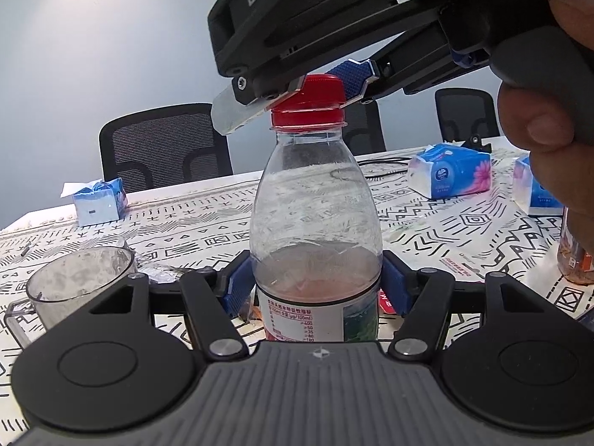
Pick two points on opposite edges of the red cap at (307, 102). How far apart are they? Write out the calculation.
Physical size ≈ 2.6 cm
Edge pixels: (276, 105), (345, 99)
Size in the image = √((345 − 276)² + (105 − 99)²) = 69 px
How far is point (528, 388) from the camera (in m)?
0.04
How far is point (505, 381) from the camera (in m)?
0.04
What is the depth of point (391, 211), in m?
0.38
